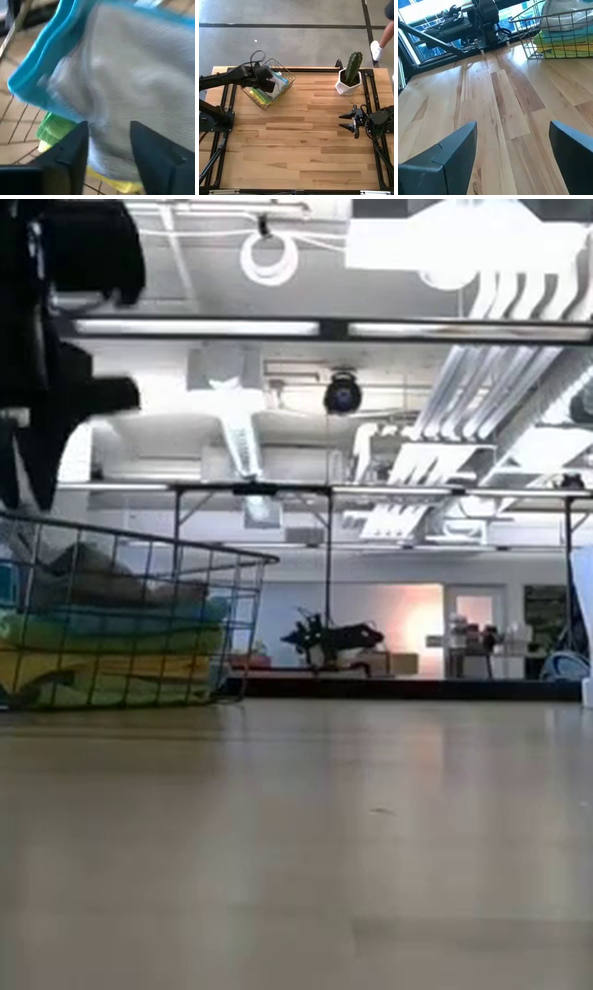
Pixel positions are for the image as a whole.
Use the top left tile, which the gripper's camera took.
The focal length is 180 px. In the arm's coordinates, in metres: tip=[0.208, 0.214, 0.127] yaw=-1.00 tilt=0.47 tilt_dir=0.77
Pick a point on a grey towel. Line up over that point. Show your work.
Grey towel: at (154, 86)
Where the gripper would land: (113, 123)
Gap right in the picture ≈ 0.039 m
Gap up in the picture ≈ 0.037 m
Picture right, in the arm's axes = (cos(yaw), sin(yaw)) = (cos(-1.00), sin(-1.00)) = (0.540, -0.841)
Picture up, in the arm's axes = (-sin(yaw), cos(yaw)) = (0.841, 0.540)
Move = gap right * picture right + gap up * picture up = 0.039 * (0.540, -0.841) + 0.037 * (0.841, 0.540) = (0.052, -0.013) m
Goal = tip + move = (0.208, 0.214) + (0.052, -0.013) = (0.260, 0.201) m
Distance to move = sqrt(0.052^2 + (-0.013)^2) = 0.054 m
Lined up before moving (within 0.02 m)? 0.054 >= 0.02, so no
